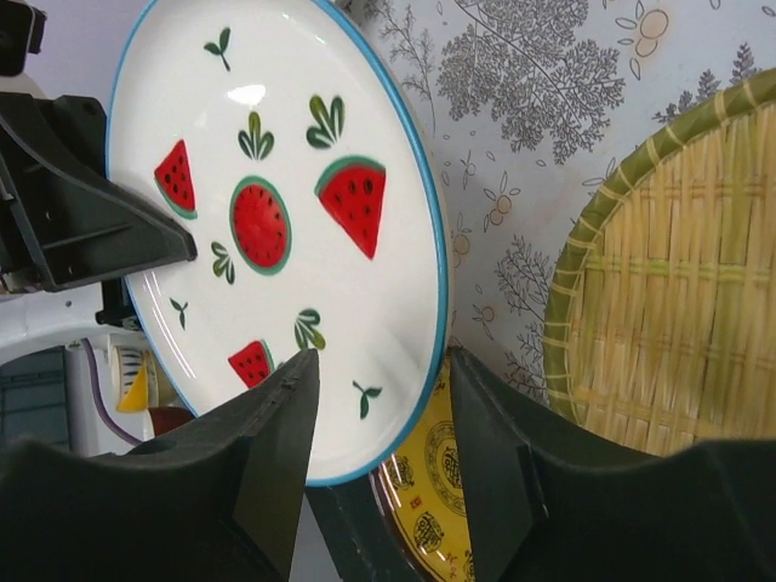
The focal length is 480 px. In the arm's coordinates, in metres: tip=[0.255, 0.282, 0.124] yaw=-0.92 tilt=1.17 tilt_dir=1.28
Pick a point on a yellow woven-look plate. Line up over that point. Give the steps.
Yellow woven-look plate: pixel (661, 321)
Where the gripper would land: (397, 356)
Offset right in the picture ~ 0.037 m
Offset up in the picture ~ 0.009 m
Picture right, in the arm's axes = (cos(yaw), sin(yaw)) = (cos(-0.92), sin(-0.92)) = (0.606, -0.796)
Picture up, in the arm's axes = (-sin(yaw), cos(yaw)) = (0.796, 0.606)
Move = offset right * picture right + offset up * picture up = 0.037 * (0.606, -0.796) + 0.009 * (0.796, 0.606) = (0.030, -0.024) m
Goal = tip + move = (0.255, 0.282) + (0.030, -0.024) = (0.285, 0.258) m
Length of the move = sqrt(0.030**2 + (-0.024)**2) = 0.038 m
Lined up before the move (within 0.02 m)? 0.038 >= 0.02, so no
